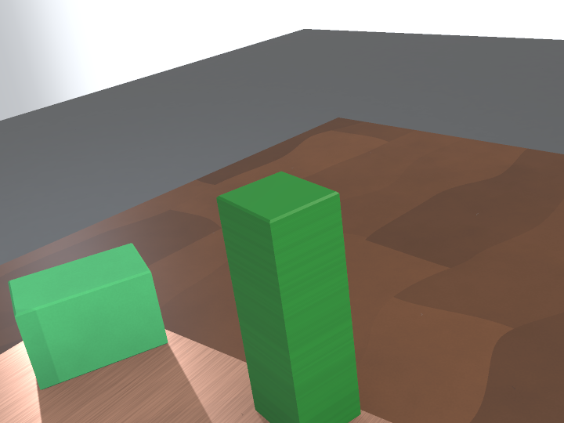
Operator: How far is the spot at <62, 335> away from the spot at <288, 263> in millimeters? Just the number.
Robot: 144
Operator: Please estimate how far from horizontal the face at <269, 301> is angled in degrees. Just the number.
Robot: 90
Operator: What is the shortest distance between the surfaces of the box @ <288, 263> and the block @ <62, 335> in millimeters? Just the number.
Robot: 75
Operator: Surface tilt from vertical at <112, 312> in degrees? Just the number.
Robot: 0
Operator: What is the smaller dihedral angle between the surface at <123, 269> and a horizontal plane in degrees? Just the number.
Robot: 0
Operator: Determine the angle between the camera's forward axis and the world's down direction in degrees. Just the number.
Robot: 65
